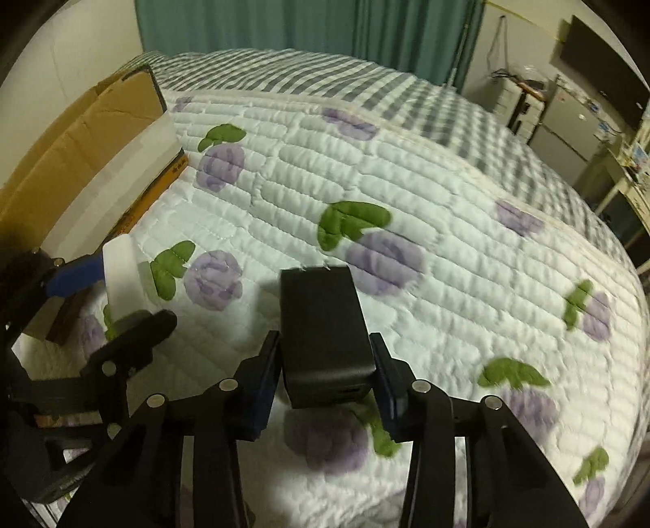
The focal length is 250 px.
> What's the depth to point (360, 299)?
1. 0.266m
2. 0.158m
2. 0.158m
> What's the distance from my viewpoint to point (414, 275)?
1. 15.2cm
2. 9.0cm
1. 15.2cm
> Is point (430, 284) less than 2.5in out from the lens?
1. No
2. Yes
1. No
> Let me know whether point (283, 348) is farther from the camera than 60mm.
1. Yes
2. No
1. Yes
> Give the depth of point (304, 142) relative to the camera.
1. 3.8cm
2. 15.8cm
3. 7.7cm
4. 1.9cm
2. 15.8cm
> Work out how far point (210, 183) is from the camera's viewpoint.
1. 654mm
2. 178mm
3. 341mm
2. 178mm
